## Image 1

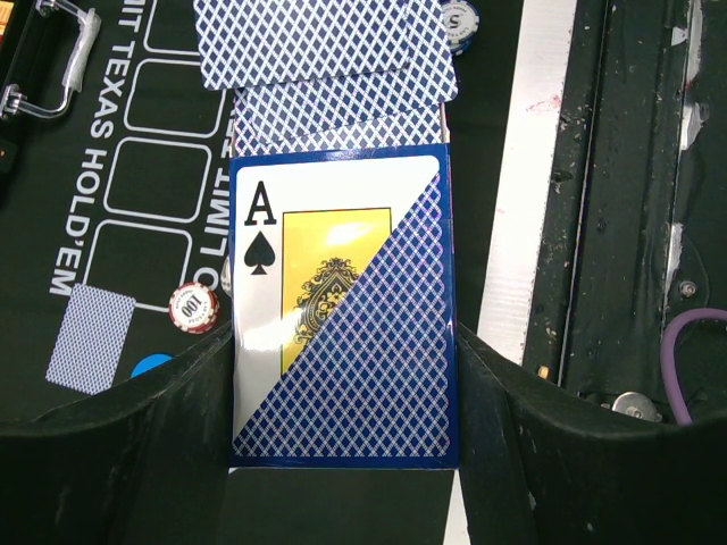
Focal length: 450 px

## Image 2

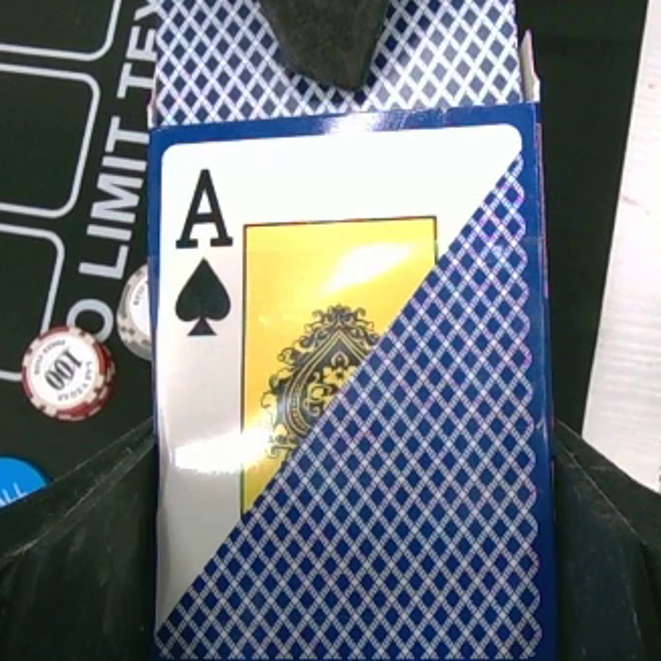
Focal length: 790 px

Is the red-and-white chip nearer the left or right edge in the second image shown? left
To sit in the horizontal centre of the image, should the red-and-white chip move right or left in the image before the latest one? right
